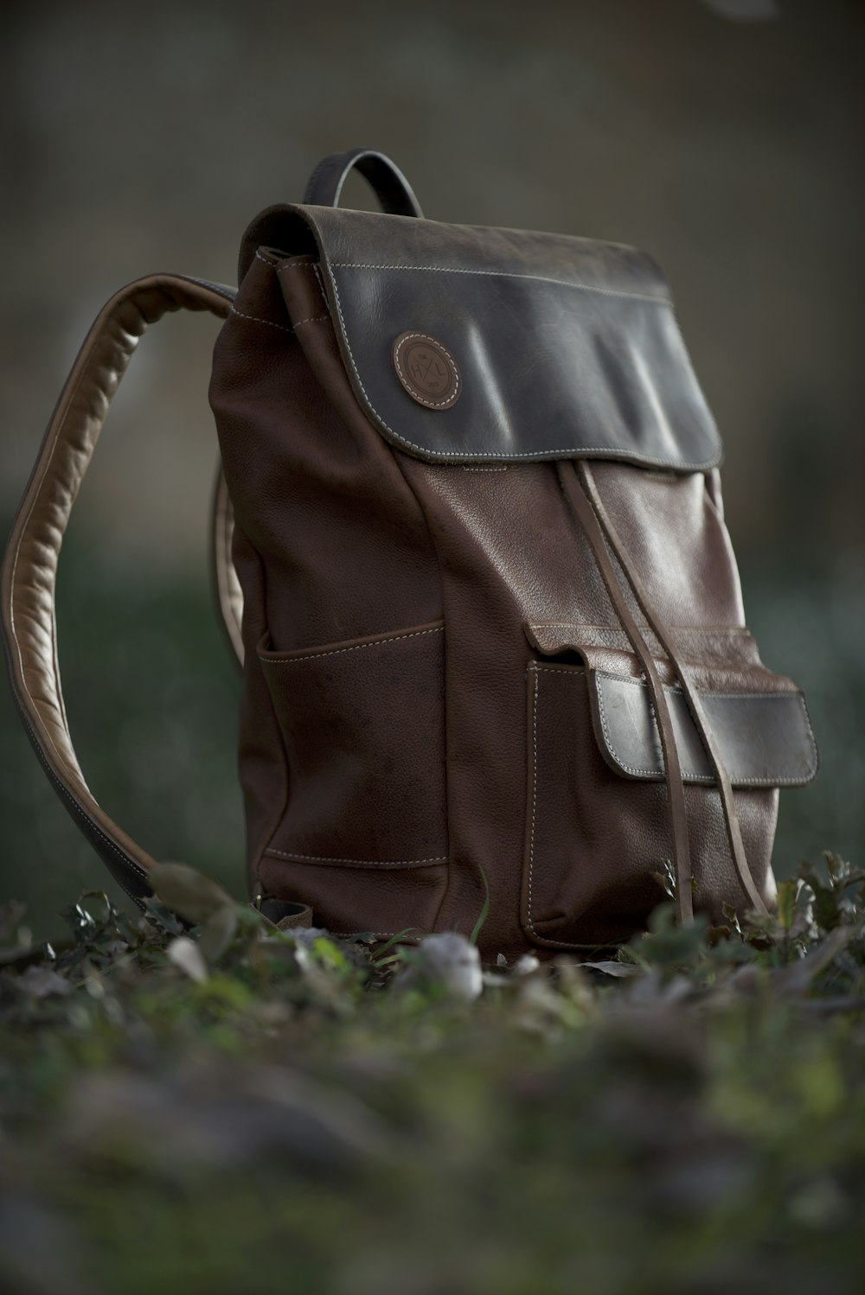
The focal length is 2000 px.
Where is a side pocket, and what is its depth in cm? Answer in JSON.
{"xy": [359, 774], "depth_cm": 102.7}
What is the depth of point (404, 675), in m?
1.014
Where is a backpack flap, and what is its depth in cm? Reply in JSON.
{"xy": [507, 343], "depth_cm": 107.1}
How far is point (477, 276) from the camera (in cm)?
108.1
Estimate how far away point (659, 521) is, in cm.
111.5
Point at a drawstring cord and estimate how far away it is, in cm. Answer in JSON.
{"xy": [669, 751], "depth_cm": 100.1}
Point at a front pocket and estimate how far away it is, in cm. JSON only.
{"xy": [631, 797], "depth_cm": 101.0}
